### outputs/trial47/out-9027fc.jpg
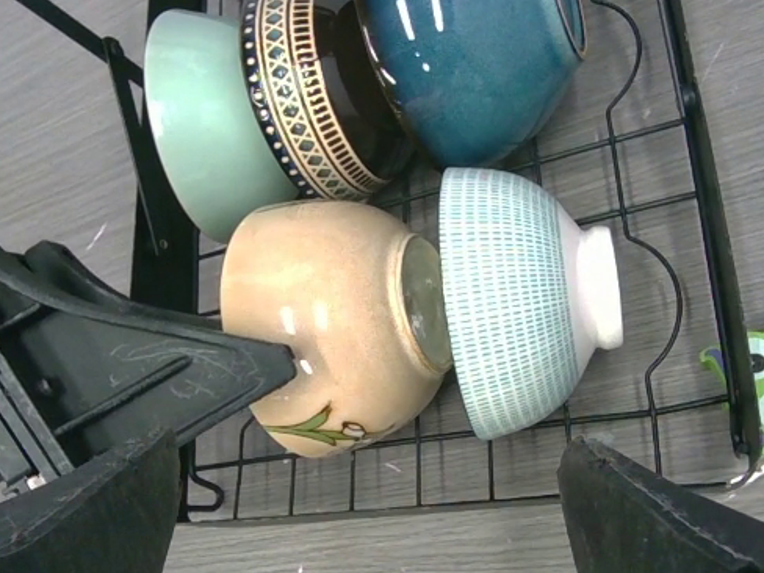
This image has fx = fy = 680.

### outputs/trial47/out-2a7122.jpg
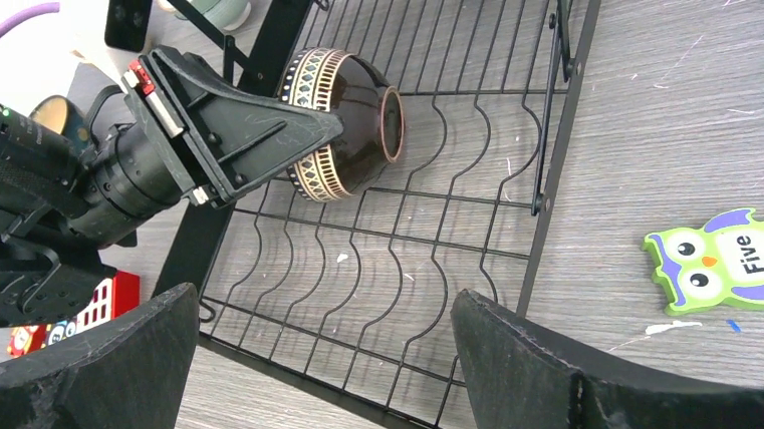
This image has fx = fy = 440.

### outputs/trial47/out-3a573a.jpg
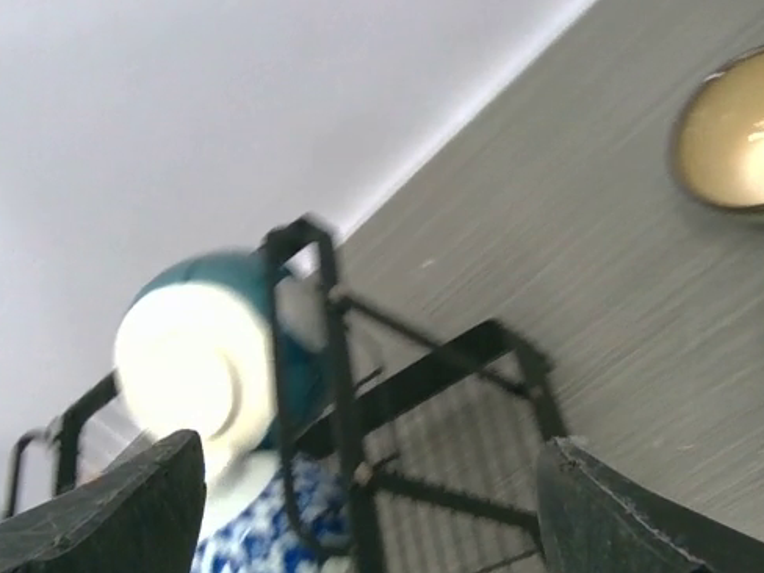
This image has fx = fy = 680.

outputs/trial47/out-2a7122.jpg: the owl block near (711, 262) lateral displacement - 216mm right.
